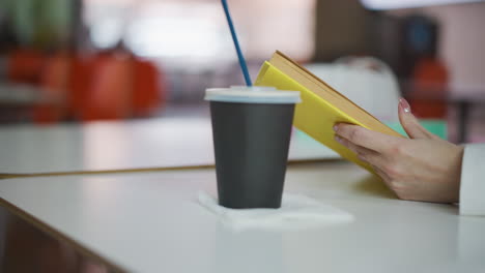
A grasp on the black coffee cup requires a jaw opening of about 73 millimeters.
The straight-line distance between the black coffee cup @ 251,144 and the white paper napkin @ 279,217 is 77 millimeters.
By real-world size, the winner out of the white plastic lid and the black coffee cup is the black coffee cup.
